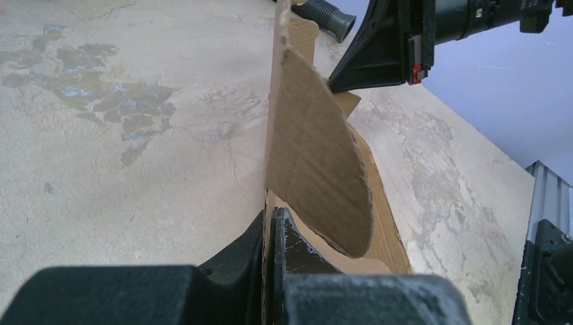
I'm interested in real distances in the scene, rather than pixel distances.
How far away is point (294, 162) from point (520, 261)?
1.439ft

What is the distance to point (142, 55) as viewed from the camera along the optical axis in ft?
1.121

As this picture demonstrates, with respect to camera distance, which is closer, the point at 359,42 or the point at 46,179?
the point at 46,179

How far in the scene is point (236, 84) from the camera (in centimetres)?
37.5

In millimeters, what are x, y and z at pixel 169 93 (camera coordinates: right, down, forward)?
(-135, -80, 321)

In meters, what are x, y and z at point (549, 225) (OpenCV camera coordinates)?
(0.395, 0.092, 0.439)

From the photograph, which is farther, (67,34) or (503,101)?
(503,101)

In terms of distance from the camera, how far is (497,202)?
44.7 cm

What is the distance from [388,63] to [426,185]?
19.3 cm

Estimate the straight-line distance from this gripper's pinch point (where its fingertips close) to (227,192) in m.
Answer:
0.135

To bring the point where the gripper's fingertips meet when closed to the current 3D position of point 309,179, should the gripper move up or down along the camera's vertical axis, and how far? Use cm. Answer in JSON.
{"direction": "up", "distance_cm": 2.0}

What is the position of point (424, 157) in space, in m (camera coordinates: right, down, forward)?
(0.204, -0.012, 0.443)

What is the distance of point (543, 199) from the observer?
0.501 m

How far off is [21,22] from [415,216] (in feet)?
1.592

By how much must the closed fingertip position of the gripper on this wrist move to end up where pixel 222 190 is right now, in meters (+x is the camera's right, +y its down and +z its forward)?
(-0.056, 0.000, 0.123)

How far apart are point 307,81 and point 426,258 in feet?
1.011

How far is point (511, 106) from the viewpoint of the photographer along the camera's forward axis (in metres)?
0.573

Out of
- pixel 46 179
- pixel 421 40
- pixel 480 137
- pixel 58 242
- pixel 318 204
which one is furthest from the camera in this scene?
pixel 480 137

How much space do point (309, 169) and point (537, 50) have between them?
2.115ft

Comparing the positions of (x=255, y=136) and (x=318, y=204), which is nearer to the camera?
(x=318, y=204)

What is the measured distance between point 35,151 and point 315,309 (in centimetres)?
28.6

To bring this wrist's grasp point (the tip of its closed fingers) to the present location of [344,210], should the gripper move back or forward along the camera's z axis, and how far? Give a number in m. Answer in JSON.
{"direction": "back", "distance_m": 0.058}

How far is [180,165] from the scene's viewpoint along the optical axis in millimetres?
271

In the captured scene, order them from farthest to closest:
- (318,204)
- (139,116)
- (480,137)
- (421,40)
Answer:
1. (480,137)
2. (139,116)
3. (421,40)
4. (318,204)

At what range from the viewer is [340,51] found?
557 mm

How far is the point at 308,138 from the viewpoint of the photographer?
3.29 inches

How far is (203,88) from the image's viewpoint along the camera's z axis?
1.140 feet
